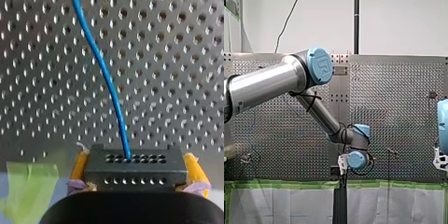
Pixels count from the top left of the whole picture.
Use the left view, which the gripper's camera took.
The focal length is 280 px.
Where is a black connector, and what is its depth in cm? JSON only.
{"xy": [134, 167], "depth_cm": 11.1}
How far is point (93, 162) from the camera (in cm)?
11.5
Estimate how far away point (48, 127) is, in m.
0.357
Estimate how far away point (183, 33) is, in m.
0.294
